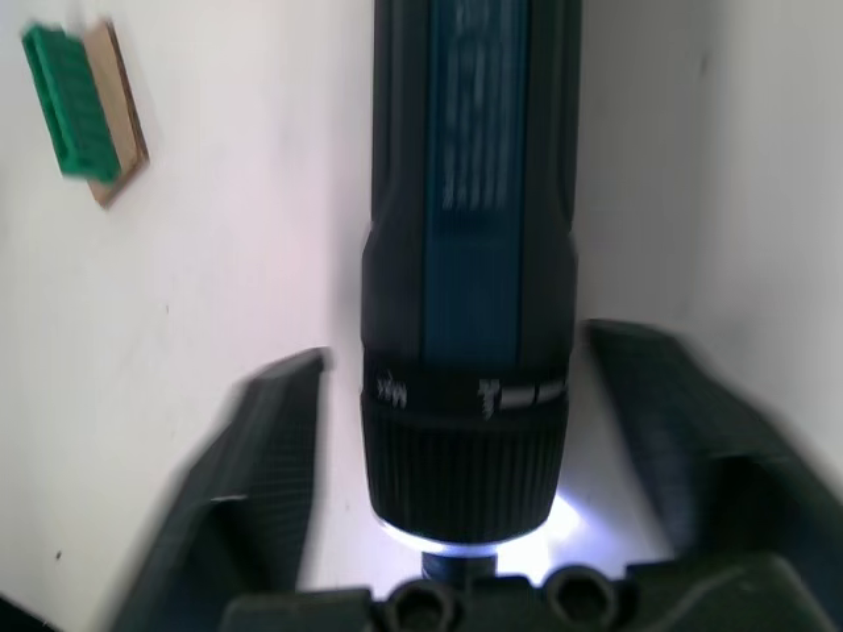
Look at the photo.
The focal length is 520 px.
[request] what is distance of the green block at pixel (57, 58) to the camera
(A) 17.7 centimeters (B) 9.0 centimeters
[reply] (A)
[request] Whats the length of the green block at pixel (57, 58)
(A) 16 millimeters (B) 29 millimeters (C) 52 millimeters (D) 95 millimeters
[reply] (C)
